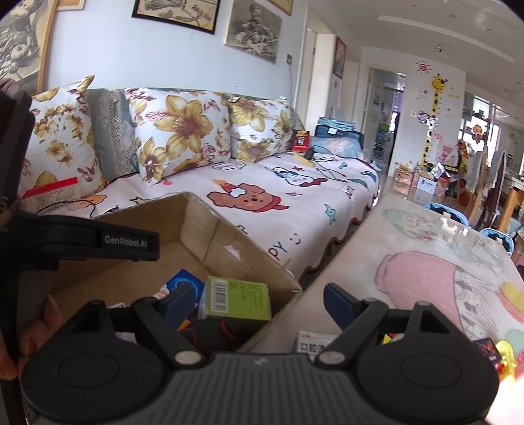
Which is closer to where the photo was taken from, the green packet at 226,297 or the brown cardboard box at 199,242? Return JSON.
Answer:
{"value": "green packet"}
